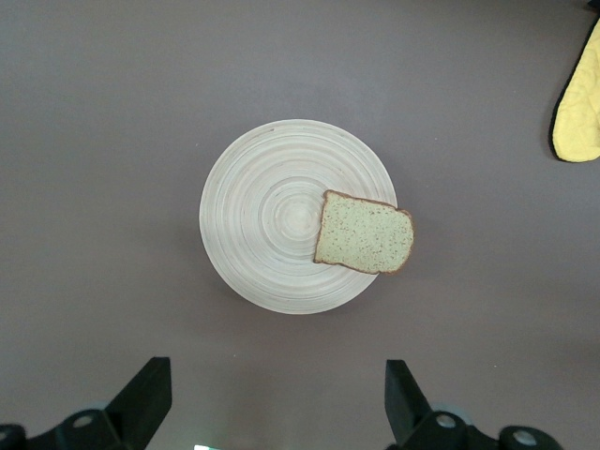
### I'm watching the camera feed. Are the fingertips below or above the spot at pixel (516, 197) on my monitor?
below

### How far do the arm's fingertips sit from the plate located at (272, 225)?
about 0.422 m

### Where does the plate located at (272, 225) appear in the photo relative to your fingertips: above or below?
above

